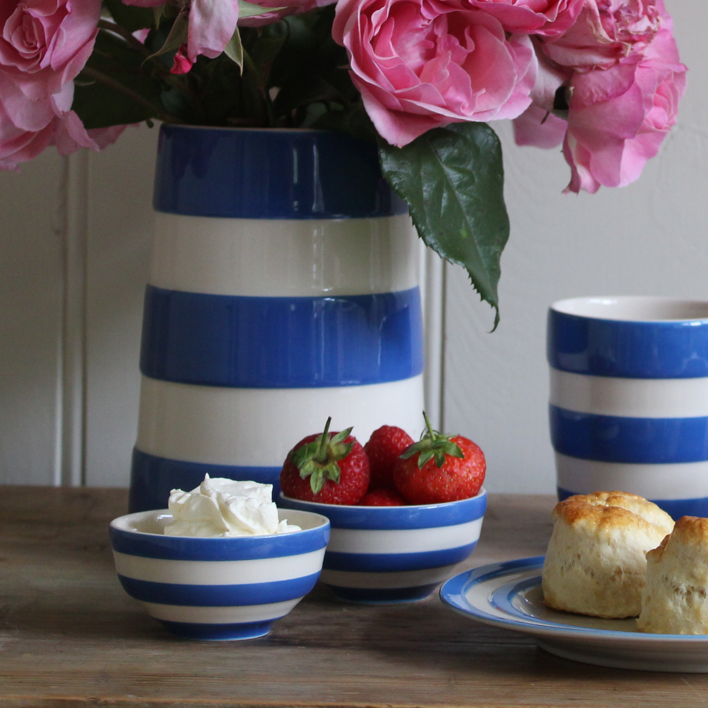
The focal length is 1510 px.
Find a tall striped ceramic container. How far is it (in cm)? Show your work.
Location: (271, 304)
Edges: (226, 477), (316, 131)
Apparent size = √((316 - 226)² + (477 - 131)²) = 358 px
Real size ≈ 18.1 cm
Depth = focal length · real size / apparent size = 1510 · 18.1 / 358 = 76.3 cm
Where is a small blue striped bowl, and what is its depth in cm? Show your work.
Location: (218, 575)
Edges: (118, 573), (318, 575)
Apparent size = √((318 - 118)² + (575 - 573)²) = 200 px
Real size ≈ 8.5 cm
Depth = focal length · real size / apparent size = 1510 · 8.5 / 200 = 64.2 cm
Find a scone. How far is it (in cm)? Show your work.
Location: (601, 552)
Edges: (567, 610), (636, 496)
Apparent size = √((636 - 567)² + (610 - 496)²) = 133 px
Real size ≈ 5.8 cm
Depth = focal length · real size / apparent size = 1510 · 5.8 / 133 = 65.8 cm
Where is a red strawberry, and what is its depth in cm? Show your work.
Location: (439, 469)
Edges: (394, 479), (484, 460)
Apparent size = √((484 - 394)² + (479 - 460)²) = 92 px
Real size ≈ 4.3 cm
Depth = focal length · real size / apparent size = 1510 · 4.3 / 92 = 70.6 cm
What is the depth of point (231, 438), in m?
0.765
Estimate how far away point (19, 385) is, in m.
0.999
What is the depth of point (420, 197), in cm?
73.2
